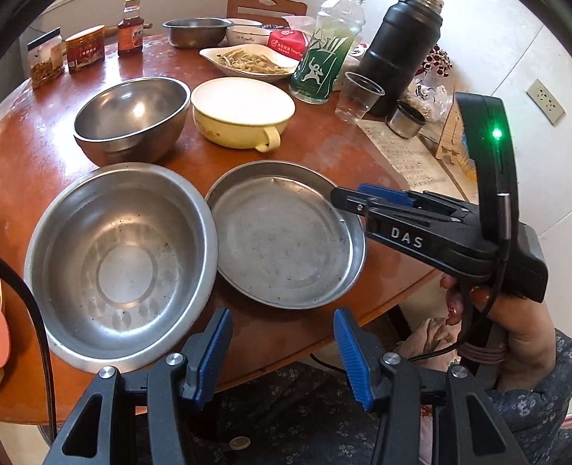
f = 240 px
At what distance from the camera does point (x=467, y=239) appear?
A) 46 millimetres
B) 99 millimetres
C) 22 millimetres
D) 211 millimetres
B

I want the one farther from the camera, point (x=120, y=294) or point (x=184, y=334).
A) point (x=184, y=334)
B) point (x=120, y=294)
B

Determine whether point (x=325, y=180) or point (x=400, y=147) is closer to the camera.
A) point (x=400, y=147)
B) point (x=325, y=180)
B

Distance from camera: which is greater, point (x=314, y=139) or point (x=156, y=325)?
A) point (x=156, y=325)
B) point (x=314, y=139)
B

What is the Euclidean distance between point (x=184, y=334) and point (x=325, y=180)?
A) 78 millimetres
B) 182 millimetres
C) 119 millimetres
B

